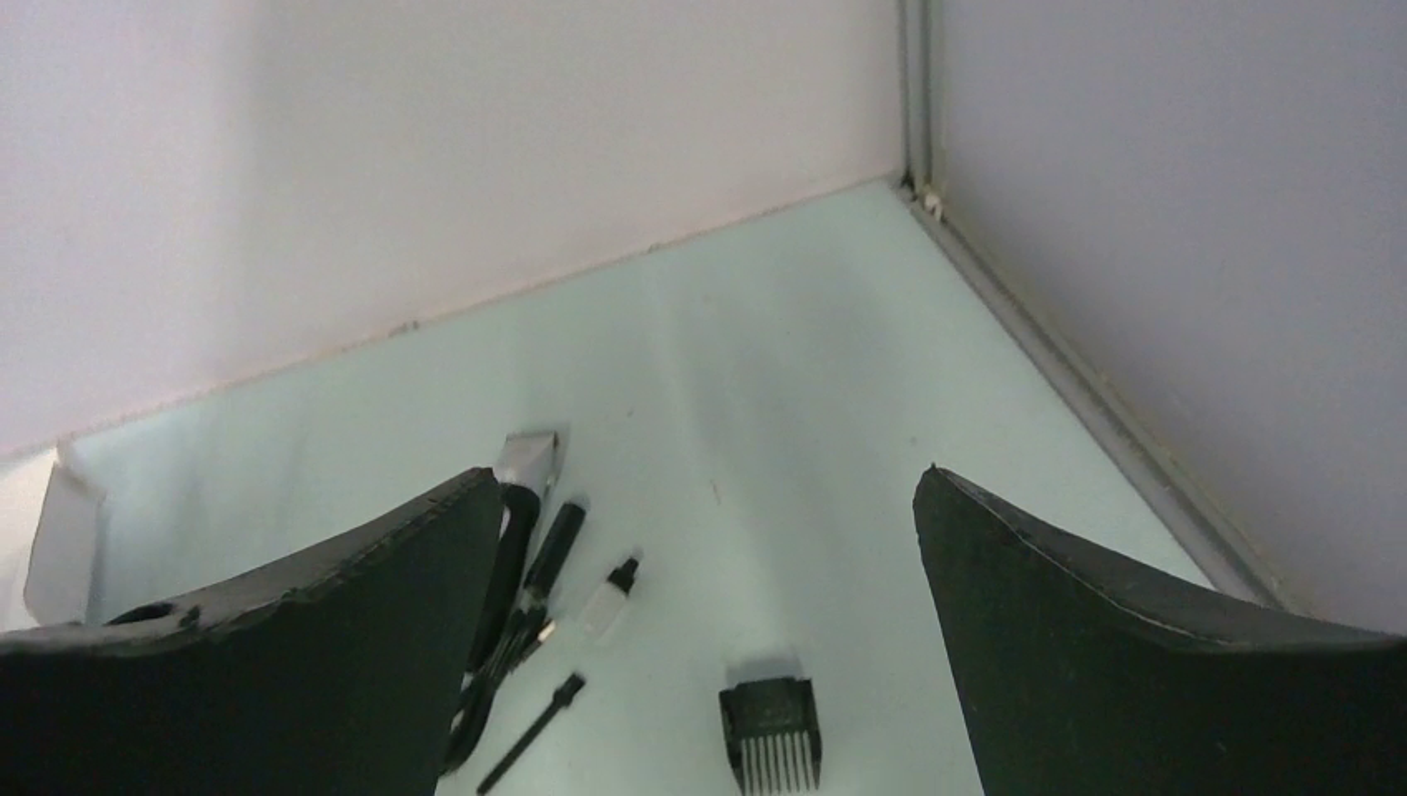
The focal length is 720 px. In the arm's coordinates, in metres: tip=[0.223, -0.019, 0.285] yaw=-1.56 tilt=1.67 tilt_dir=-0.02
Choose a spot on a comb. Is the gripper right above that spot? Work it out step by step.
Comb: at (769, 705)
Going straight down, the gripper lands: below the picture
Error right in the picture ≈ -0.029 m
Error up in the picture ≈ 0.054 m
Picture right, in the arm's axes = (cos(yaw), sin(yaw)) = (cos(-1.56), sin(-1.56)) = (0.011, -1.000)
Picture up, in the arm's axes = (-sin(yaw), cos(yaw)) = (1.000, 0.011)
Move = error right × picture right + error up × picture up = -0.029 × (0.011, -1.000) + 0.054 × (1.000, 0.011) = (0.054, 0.030) m
New position = tip + move = (0.223, -0.019) + (0.054, 0.030) = (0.277, 0.011) m
Length of the move = √(0.054² + 0.030²) = 0.062 m
Lined up (within 0.02 m)? 0.062 ≥ 0.02, so no
